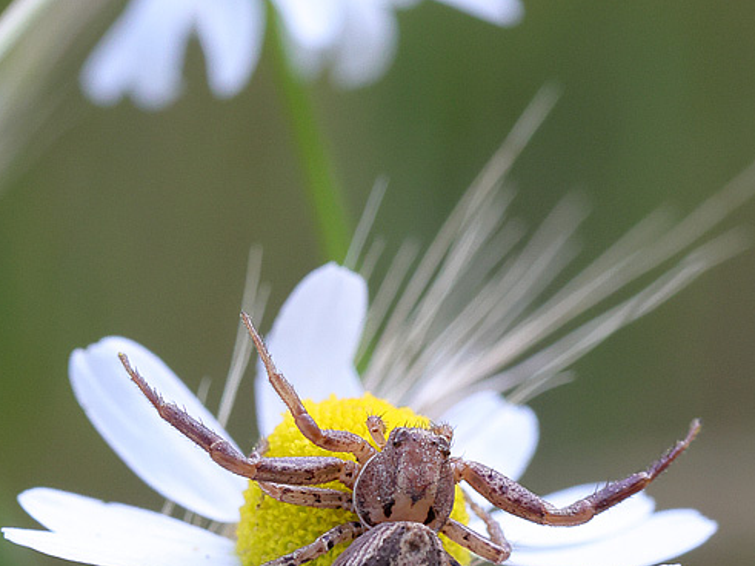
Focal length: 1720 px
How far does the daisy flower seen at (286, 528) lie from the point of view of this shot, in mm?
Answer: 57
